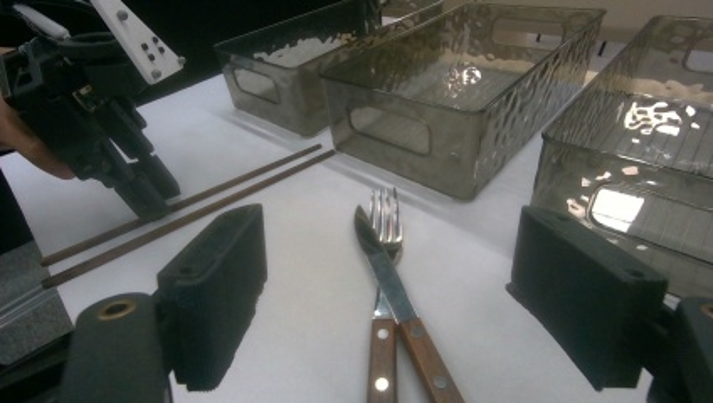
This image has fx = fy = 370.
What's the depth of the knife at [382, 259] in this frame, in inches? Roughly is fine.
about 9 in
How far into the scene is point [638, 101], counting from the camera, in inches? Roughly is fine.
about 14 in
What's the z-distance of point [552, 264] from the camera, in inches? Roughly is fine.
about 3 in
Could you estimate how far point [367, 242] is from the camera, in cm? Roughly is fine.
about 25 cm
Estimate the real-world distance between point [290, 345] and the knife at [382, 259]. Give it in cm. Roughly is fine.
about 8 cm
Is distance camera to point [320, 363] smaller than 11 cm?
no
